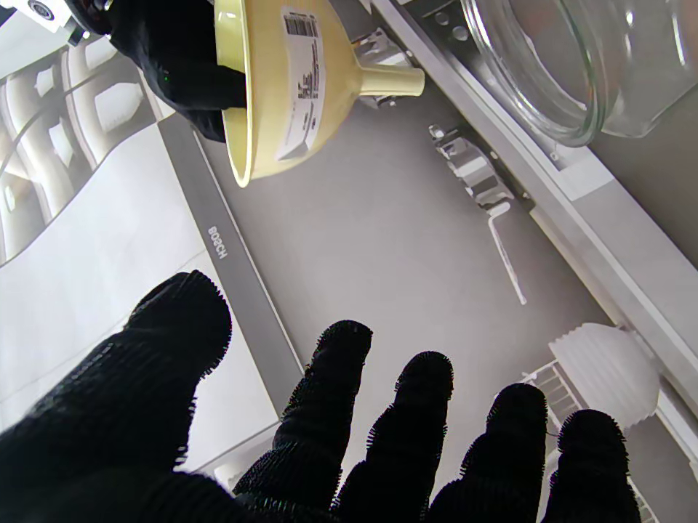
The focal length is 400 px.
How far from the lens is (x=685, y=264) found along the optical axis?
0.418 meters

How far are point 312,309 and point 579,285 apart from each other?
31.0cm

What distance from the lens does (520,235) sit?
0.467 meters

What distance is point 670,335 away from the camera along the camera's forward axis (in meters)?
0.397

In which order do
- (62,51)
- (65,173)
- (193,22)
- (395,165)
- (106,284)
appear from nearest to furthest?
1. (193,22)
2. (395,165)
3. (106,284)
4. (65,173)
5. (62,51)

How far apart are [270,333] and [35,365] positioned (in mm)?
417

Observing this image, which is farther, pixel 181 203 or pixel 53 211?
pixel 53 211

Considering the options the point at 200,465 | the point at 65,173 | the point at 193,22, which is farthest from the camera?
the point at 65,173

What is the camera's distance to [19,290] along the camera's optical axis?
27.23 inches

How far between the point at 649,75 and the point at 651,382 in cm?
37.4

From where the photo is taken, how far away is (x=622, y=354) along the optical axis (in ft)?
1.306

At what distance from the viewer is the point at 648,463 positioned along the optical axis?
36.6 centimetres

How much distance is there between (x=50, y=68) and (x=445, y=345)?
2.906 ft

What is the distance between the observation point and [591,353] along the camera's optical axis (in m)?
0.404

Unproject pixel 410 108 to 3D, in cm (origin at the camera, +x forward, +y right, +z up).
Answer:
(56.3, 8.7, 21.3)

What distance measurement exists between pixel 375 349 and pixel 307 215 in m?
0.204

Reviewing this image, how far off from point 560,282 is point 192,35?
417 millimetres

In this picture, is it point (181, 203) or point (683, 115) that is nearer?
point (683, 115)

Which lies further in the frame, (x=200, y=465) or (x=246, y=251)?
(x=246, y=251)

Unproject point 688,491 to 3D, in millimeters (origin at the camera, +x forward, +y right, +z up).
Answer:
(352, 323, -218)

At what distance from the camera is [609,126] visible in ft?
0.522

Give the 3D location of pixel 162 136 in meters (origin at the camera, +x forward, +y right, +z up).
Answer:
(0.627, -0.285, 0.190)

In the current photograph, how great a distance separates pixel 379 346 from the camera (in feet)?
1.507
